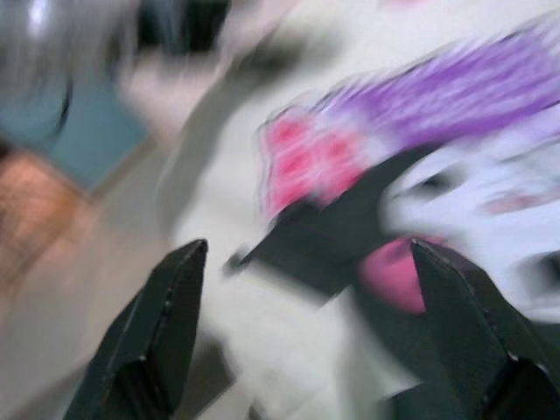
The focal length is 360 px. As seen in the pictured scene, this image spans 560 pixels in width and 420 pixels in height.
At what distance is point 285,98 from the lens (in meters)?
0.271

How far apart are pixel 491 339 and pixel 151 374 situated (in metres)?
0.066

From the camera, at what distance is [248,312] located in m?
0.204

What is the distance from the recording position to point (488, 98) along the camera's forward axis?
6.89 inches

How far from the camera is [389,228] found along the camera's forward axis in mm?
167

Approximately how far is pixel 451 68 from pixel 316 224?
116 millimetres

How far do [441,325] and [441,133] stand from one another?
0.391 feet

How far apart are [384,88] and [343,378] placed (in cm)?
16.6

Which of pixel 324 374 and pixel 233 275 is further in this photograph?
pixel 233 275

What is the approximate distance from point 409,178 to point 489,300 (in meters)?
0.107

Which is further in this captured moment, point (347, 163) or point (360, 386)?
point (347, 163)

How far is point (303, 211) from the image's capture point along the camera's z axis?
0.206 m

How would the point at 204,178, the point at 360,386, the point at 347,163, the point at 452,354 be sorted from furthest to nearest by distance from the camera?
the point at 204,178
the point at 347,163
the point at 360,386
the point at 452,354

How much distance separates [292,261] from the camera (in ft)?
0.635

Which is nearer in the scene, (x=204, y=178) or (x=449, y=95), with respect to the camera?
(x=449, y=95)

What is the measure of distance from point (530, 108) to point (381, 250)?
0.092 m

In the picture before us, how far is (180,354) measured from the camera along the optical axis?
0.081 metres

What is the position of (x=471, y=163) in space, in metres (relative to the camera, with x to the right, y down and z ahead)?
(0.087, -0.019, 0.161)

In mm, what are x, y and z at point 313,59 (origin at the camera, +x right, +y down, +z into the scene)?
(27, -113, 278)

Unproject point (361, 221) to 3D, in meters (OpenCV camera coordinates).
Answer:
(0.042, 0.008, 0.180)

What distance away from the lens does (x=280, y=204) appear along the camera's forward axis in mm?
220

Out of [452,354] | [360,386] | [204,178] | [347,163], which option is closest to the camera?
[452,354]

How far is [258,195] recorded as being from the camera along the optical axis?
24.1cm
